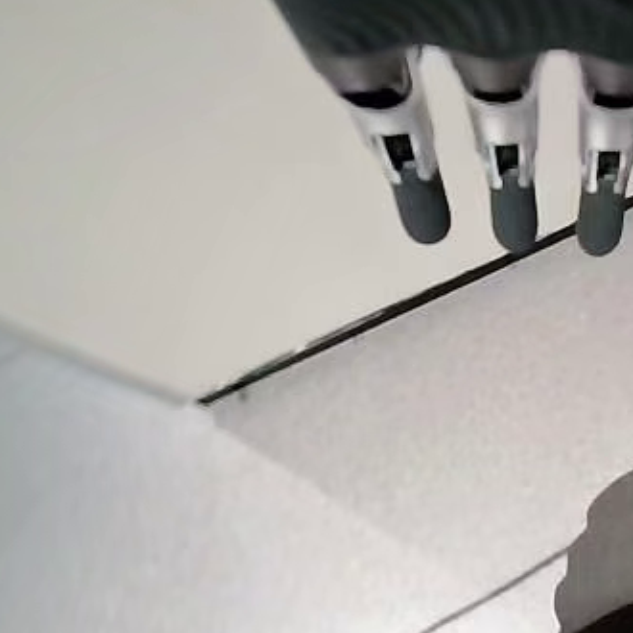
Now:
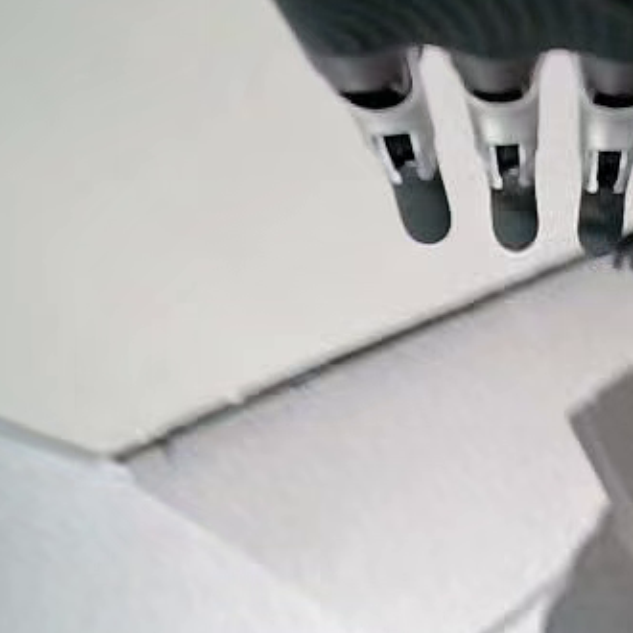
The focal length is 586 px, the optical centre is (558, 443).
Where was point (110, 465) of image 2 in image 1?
[195, 408]
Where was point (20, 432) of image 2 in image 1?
[118, 375]
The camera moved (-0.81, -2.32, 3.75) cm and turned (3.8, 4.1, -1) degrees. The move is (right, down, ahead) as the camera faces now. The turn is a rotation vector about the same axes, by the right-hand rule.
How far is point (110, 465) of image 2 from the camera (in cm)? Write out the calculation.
Same point in image 1: (195, 408)
Lens distortion: too large to triangulate
Estimated depth ≈ 55.3 cm
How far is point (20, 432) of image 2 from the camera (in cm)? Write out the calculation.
Same point in image 1: (118, 375)
Lens distortion: too large to triangulate
Estimated depth ≈ 44.0 cm
